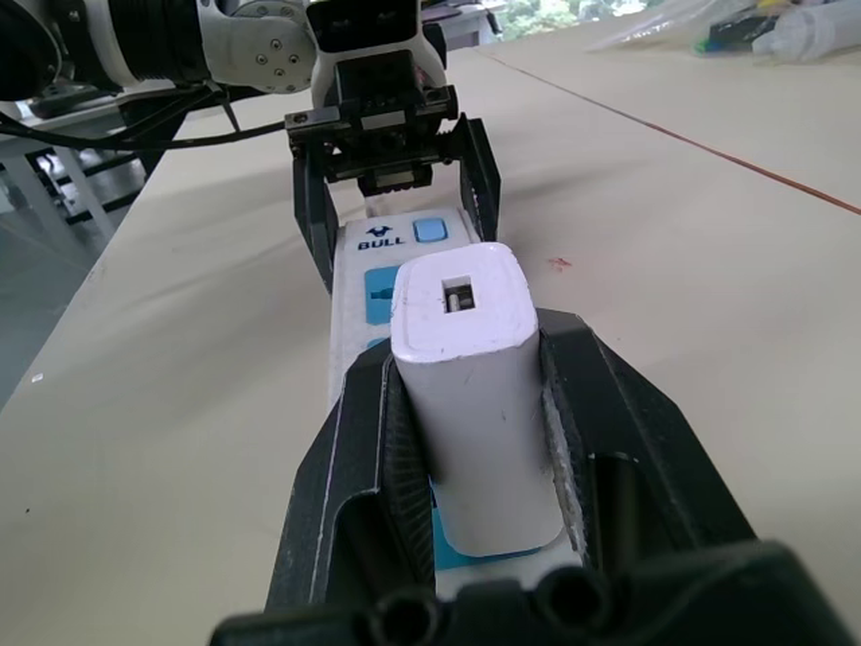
Along whichever side is longest, how long is the white charger in inches?
2.2
The white charger — how wide is it in reality in inches?
0.8
how far away is the white charger from the camera in this shot
[inches]
3.0
